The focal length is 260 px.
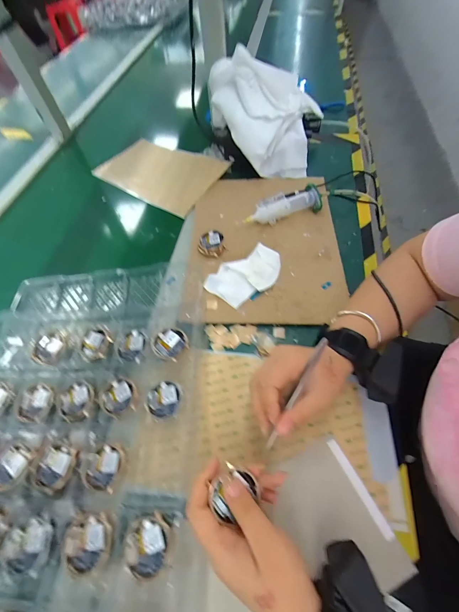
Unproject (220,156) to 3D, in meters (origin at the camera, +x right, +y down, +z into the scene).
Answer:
(-0.021, -0.327, 0.576)

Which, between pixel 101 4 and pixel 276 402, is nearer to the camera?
pixel 276 402

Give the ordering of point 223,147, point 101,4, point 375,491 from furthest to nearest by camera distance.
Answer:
point 101,4 → point 223,147 → point 375,491

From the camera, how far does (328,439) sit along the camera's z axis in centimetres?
30.8

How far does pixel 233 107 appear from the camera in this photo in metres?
0.504

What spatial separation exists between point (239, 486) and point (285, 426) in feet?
0.210

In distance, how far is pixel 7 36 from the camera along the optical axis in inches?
21.87

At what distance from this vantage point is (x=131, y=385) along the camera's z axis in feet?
1.079

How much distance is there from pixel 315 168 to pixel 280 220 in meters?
0.170

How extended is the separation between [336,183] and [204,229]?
0.283m

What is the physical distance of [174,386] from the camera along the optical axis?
31.6 cm

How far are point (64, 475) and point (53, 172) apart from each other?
0.715 m

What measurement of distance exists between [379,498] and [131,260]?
2.919 ft

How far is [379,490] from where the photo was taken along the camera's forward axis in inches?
11.01

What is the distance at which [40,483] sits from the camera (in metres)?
0.283

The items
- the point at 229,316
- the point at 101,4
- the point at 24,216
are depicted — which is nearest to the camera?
the point at 229,316

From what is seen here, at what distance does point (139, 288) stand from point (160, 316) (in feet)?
0.259

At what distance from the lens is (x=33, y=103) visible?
0.655 m

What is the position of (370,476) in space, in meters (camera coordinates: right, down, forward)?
(0.154, 0.186, 0.287)

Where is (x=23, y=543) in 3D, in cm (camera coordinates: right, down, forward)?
(-20.2, 23.2, 25.8)

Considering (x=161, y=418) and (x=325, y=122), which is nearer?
(x=161, y=418)

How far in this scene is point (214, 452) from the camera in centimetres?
30.7

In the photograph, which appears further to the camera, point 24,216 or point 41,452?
point 24,216
